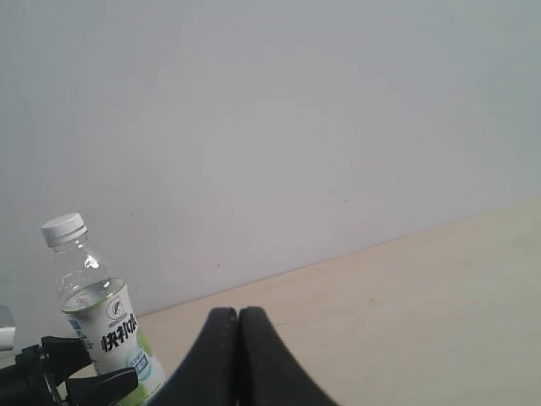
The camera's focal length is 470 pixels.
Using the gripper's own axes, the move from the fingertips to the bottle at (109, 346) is 12.1 centimeters to the left, 21.6 centimeters down and 29.6 centimeters forward.
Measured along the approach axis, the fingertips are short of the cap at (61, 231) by 31.3 centimeters.
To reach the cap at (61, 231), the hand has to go left.
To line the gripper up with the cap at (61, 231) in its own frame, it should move 15.9 centimeters to the left and 10.0 centimeters down.
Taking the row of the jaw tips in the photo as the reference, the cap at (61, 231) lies above it.
